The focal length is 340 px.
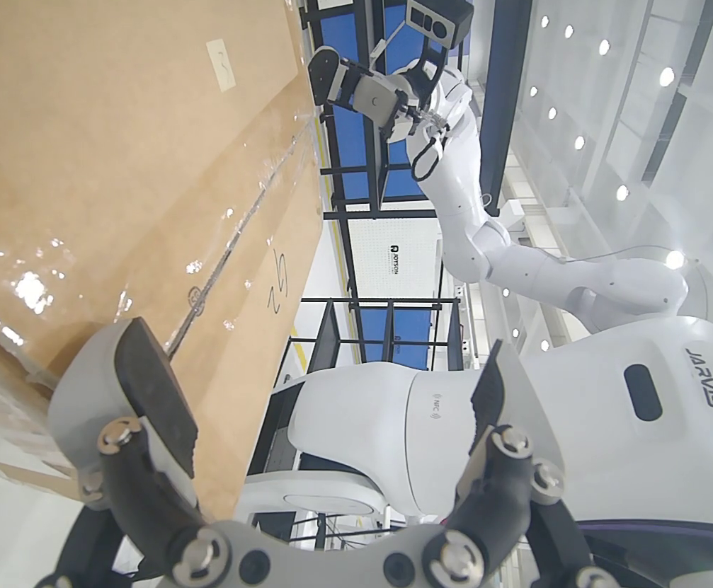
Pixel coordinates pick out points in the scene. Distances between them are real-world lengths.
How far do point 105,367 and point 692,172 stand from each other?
5266mm

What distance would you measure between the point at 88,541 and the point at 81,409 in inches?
1.12

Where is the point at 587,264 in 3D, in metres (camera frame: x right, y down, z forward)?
(0.355, -0.044, 0.545)

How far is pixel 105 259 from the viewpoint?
0.094m

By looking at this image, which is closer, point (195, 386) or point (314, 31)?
point (195, 386)

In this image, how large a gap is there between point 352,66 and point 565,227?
5430 mm

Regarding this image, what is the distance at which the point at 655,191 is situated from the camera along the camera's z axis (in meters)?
4.116

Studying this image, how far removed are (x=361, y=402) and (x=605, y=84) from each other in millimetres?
5594

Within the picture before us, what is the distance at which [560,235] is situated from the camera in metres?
4.931

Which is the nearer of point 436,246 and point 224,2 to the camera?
point 224,2

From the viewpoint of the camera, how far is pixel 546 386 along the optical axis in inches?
16.42

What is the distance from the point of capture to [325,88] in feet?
1.337

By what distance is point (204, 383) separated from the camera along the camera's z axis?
14.5 cm

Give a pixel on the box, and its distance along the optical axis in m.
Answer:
(72,127), 0.084 m

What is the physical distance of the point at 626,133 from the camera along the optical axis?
420.3 cm

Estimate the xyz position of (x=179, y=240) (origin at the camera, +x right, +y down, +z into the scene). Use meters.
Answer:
(-0.070, -0.021, 0.130)

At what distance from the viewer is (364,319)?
401.1 centimetres

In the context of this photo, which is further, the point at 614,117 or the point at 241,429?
the point at 614,117
